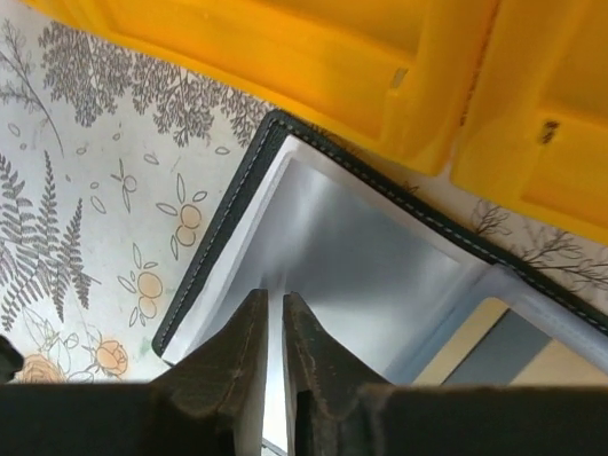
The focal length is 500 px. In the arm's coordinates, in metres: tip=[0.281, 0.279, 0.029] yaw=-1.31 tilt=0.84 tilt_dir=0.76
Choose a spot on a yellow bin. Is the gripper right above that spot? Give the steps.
Yellow bin: at (268, 30)
Going straight down, the gripper lands at: (308, 285)
Error right in the image ≈ 0.011 m, ignoring height (the point only appears left of the landing spot because of the viewpoint)
Error up in the image ≈ 0.072 m
Image right, in the arm's axes = (cos(yaw), sin(yaw)) = (cos(-1.31), sin(-1.31)) = (0.258, -0.966)
Image up, in the arm's axes = (-sin(yaw), cos(yaw)) = (0.966, 0.258)
Move = error right × image right + error up × image up = 0.011 × (0.258, -0.966) + 0.072 × (0.966, 0.258) = (0.072, 0.008) m
Target = tip + move = (0.281, 0.279) + (0.072, 0.008) = (0.353, 0.287) m
Distance to move = √(0.072² + 0.008²) = 0.072 m
Lined up (within 0.02 m)? 0.072 ≥ 0.02, so no
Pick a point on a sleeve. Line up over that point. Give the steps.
Sleeve: at (338, 237)
Going straight down, the gripper lands at: (308, 285)
Error right in the image ≈ 0.013 m
Error up in the image ≈ 0.018 m
Image right, in the arm's axes = (cos(yaw), sin(yaw)) = (cos(-1.31), sin(-1.31)) = (0.258, -0.966)
Image up, in the arm's axes = (-sin(yaw), cos(yaw)) = (0.966, 0.258)
Move = error right × image right + error up × image up = 0.013 × (0.258, -0.966) + 0.018 × (0.966, 0.258) = (0.021, -0.008) m
Target = tip + move = (0.281, 0.279) + (0.021, -0.008) = (0.302, 0.271) m
Distance to move = √(0.021² + (-0.008)²) = 0.022 m
Already lined up (within 0.02 m)? 0.022 ≥ 0.02, so no
